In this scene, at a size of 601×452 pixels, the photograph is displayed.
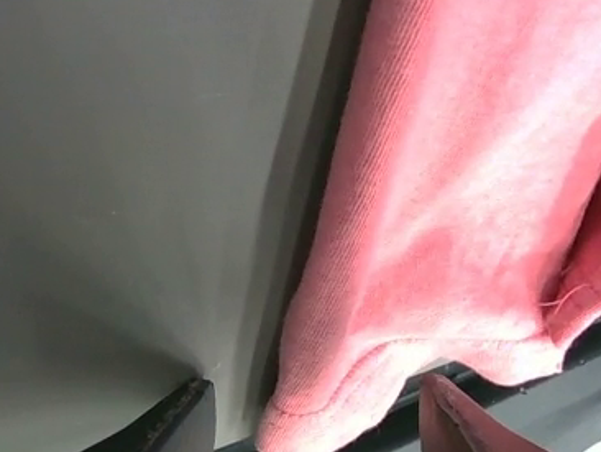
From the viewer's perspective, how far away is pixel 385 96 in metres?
0.120

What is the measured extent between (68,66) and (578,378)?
312 mm

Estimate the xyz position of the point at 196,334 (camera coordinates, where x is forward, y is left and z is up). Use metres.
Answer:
(0.140, 0.023, -0.024)

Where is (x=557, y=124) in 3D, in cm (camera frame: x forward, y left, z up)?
(17.0, -6.7, 2.6)

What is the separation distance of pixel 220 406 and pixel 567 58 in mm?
118

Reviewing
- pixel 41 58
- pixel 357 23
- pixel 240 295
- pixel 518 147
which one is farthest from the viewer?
pixel 518 147

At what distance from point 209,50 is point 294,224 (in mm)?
46

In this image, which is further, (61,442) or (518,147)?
(518,147)

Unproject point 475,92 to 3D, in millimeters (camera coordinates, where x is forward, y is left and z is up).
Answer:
(141, -38, 28)

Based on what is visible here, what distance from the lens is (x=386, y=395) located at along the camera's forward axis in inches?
7.41

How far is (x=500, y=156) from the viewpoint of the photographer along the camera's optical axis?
161 mm

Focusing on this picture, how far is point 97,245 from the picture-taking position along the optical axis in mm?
111

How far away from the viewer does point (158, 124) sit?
105mm

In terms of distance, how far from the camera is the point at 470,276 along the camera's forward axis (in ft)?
0.606

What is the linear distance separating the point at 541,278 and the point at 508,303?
1.9 centimetres

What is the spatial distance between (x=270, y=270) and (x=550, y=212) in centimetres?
9.9

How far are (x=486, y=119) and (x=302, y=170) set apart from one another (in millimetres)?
47

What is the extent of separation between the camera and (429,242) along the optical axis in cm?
16.6

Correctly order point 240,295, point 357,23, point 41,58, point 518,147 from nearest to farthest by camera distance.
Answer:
point 41,58, point 357,23, point 240,295, point 518,147

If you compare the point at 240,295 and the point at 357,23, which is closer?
the point at 357,23

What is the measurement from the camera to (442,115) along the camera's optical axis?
0.452 feet

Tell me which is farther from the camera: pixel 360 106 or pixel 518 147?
pixel 518 147

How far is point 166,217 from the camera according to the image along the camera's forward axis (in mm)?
117
